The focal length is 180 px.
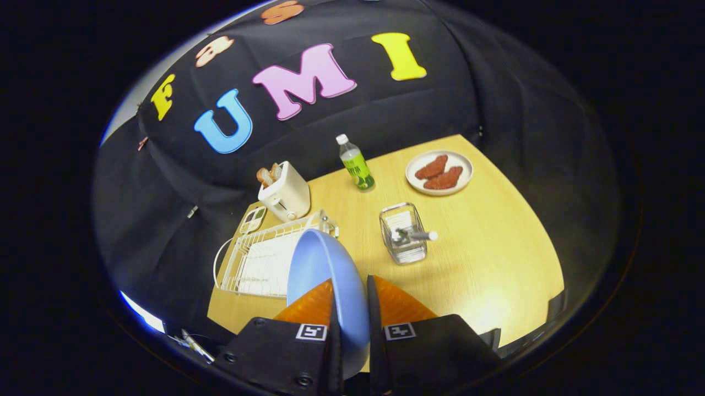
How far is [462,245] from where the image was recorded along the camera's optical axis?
0.321 m

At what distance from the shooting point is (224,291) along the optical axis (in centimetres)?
48.5

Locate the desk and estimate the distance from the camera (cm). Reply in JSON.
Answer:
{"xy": [484, 242], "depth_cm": 29.9}

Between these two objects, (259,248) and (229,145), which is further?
(229,145)

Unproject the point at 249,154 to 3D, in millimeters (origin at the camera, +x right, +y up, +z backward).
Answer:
(-501, 272, -696)

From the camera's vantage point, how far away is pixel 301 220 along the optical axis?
1.828 feet

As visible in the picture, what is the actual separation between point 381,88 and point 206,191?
3.630ft

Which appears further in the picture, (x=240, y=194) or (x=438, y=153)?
(x=240, y=194)

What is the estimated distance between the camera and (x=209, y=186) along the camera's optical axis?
0.780 meters

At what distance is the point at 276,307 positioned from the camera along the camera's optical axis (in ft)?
1.231

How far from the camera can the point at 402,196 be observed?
50.3 cm

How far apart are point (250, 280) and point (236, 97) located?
822mm

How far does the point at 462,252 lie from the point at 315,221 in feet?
1.349

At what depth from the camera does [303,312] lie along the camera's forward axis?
0.083 meters

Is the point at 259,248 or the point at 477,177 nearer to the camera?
the point at 477,177

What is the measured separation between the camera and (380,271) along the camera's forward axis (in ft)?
1.183

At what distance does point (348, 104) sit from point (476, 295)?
2.584 ft

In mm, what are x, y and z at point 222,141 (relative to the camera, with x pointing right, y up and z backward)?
(-630, 343, -615)
